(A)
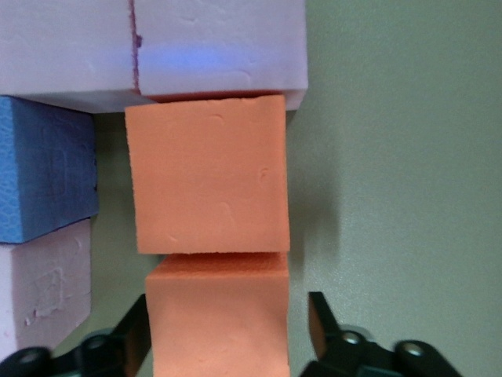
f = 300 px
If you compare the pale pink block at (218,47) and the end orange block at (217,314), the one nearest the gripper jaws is the end orange block.
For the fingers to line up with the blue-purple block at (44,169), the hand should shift 83 millimetres to the left.
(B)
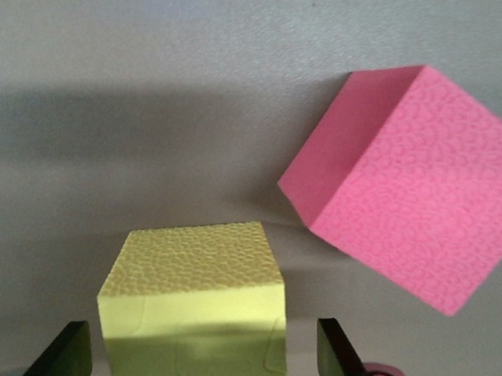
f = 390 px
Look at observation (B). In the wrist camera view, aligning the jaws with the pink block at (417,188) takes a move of 66 millimetres to the right and 64 millimetres up.
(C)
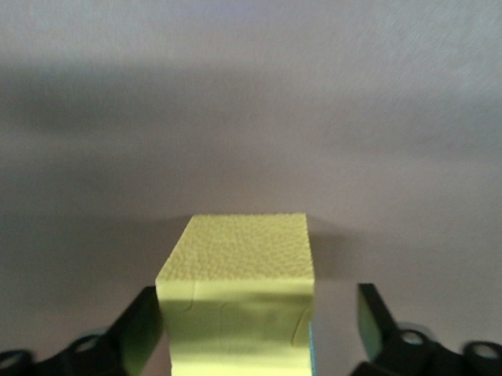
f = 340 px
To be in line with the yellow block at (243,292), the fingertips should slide 4 millimetres to the left.
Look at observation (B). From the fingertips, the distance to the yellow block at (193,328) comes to 41 millimetres.
